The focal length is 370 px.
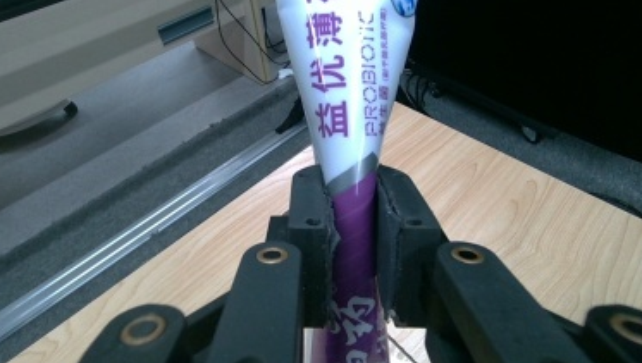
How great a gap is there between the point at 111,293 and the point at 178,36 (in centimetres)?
114.0

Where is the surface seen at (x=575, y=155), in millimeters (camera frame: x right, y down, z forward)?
(914, -93, 1358)

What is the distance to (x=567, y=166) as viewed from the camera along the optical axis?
4.369 feet

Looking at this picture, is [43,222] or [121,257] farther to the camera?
[43,222]

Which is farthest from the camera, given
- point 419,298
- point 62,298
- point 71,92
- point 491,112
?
point 491,112

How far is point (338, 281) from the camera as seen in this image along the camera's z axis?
95 millimetres

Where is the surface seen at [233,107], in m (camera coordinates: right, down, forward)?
(-0.374, -0.314, 1.571)

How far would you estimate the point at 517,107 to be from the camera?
4.234 ft

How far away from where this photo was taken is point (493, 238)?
15.48 inches

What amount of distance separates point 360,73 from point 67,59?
1291mm

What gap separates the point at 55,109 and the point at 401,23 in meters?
1.861

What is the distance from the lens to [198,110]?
1.565 metres

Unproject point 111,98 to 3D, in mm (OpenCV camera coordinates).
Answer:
(-961, -378, 1666)

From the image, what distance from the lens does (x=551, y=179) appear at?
44.1 cm

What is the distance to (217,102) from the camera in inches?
63.02

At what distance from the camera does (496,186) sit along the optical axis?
0.439 meters

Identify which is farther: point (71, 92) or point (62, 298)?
point (71, 92)

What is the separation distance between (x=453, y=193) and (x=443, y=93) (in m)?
1.321

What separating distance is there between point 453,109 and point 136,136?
1310mm

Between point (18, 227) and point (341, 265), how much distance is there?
1506 mm

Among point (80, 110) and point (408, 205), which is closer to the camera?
point (408, 205)

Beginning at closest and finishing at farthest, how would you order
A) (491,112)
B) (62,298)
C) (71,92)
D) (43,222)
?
1. (62,298)
2. (71,92)
3. (43,222)
4. (491,112)

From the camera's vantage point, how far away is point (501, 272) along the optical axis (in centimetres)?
6.7
